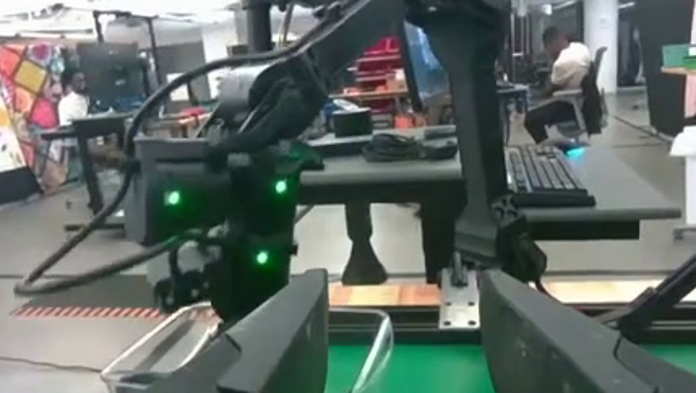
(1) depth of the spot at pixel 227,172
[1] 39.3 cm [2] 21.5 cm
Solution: 1
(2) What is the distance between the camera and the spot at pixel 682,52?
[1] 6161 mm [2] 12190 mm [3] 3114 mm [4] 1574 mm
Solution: 3
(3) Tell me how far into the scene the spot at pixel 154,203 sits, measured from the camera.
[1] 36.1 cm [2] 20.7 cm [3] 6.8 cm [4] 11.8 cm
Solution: 1
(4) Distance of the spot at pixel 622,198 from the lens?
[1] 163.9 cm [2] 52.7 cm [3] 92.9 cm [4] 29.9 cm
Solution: 3
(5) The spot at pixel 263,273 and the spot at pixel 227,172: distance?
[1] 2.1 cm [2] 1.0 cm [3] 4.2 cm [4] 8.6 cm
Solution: 4
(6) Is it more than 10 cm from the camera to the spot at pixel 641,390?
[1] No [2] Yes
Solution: 1
